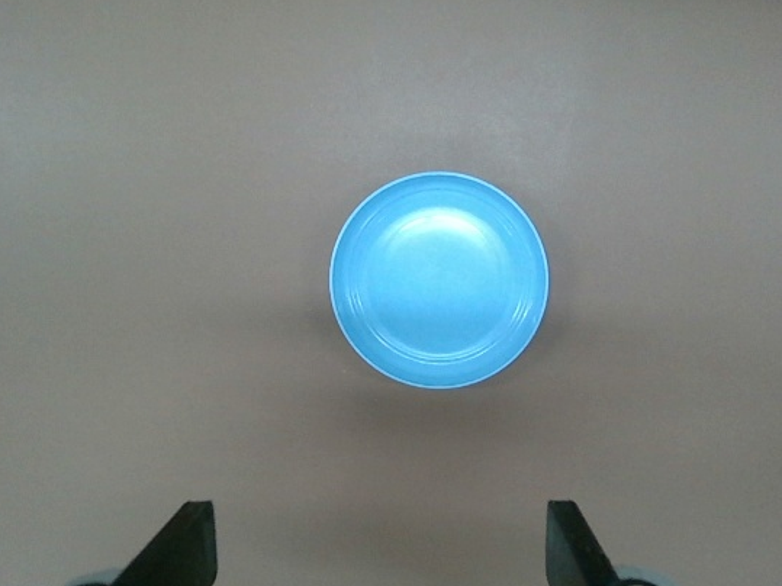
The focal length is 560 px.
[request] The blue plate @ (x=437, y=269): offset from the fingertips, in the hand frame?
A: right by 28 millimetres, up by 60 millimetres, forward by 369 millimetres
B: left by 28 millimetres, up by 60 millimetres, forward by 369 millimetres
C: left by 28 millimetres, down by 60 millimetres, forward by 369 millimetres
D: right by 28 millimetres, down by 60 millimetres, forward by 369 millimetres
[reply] A
